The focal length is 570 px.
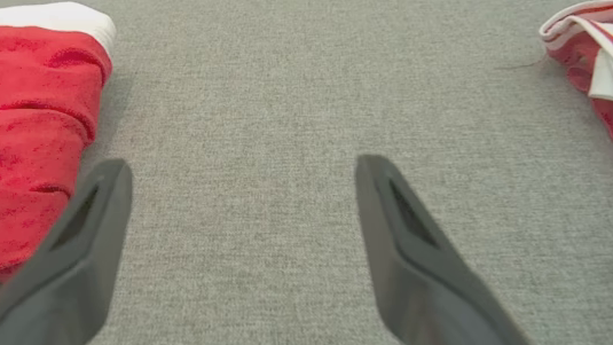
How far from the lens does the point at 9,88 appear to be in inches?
8.82

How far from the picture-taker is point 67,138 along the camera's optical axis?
0.223 meters

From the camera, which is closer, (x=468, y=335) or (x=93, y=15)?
(x=468, y=335)

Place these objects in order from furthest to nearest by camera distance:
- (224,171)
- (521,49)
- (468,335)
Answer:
(521,49) → (224,171) → (468,335)

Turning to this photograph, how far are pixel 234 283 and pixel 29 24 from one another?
16.3 centimetres

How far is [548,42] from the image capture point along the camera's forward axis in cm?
29.0

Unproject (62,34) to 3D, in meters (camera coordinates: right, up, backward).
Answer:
(-0.115, 0.065, -0.251)

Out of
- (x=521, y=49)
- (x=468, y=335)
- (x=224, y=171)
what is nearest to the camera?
(x=468, y=335)

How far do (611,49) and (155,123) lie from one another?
0.202m

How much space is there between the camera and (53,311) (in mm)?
72

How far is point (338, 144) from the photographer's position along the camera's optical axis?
259mm

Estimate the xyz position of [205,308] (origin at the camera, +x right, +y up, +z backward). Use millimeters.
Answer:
(-36, -48, -200)

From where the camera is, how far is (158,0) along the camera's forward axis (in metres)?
0.397

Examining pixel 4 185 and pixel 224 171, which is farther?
pixel 224 171

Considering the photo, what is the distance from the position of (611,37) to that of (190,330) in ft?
0.683

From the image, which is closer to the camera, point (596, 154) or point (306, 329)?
point (306, 329)

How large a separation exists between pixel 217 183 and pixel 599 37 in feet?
0.567

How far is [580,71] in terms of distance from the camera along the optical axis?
0.289 metres

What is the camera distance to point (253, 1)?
15.00 inches

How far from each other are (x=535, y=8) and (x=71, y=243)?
13.37 inches

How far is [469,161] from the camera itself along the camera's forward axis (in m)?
0.250

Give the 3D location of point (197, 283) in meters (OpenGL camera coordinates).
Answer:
(-0.040, -0.041, -0.207)

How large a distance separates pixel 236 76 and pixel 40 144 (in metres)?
0.119
